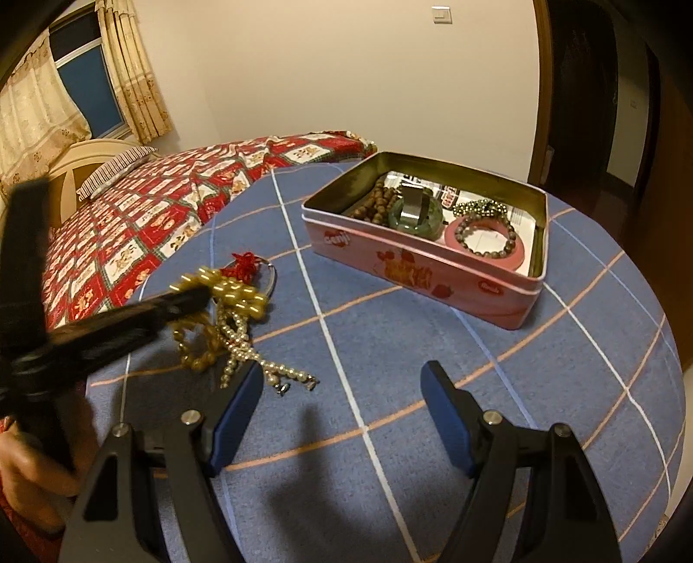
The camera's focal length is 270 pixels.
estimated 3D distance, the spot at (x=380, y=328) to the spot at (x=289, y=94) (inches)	68
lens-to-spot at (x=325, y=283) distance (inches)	8
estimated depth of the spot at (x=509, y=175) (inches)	40
